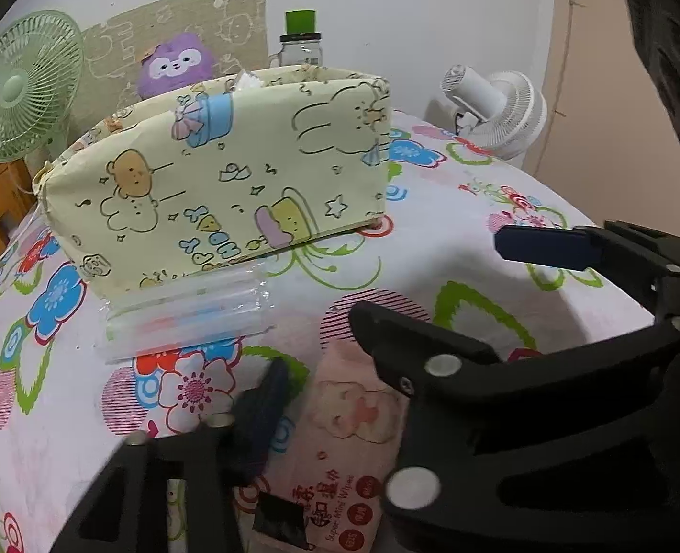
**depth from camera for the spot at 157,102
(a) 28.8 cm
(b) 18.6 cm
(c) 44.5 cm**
b

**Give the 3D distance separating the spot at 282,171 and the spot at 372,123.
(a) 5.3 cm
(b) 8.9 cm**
a

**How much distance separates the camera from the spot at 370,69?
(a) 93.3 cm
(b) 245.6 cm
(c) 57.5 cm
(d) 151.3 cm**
c

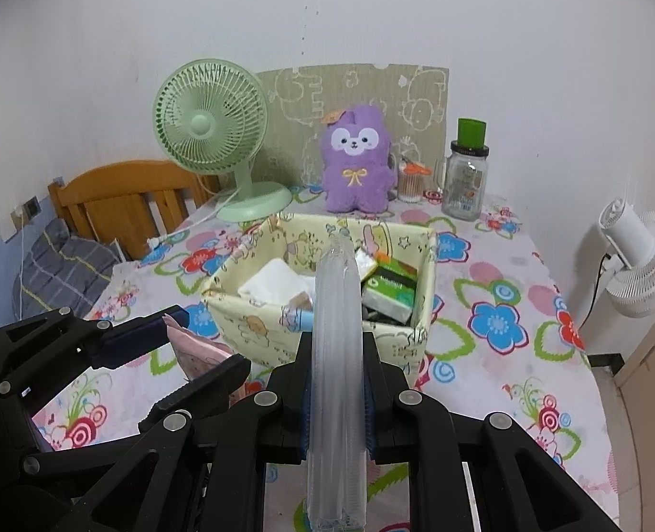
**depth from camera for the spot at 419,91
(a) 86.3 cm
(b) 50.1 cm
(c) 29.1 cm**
b

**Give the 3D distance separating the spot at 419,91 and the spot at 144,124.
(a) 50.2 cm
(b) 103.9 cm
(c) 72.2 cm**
c

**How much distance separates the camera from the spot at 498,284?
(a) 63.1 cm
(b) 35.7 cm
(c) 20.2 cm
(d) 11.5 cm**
b

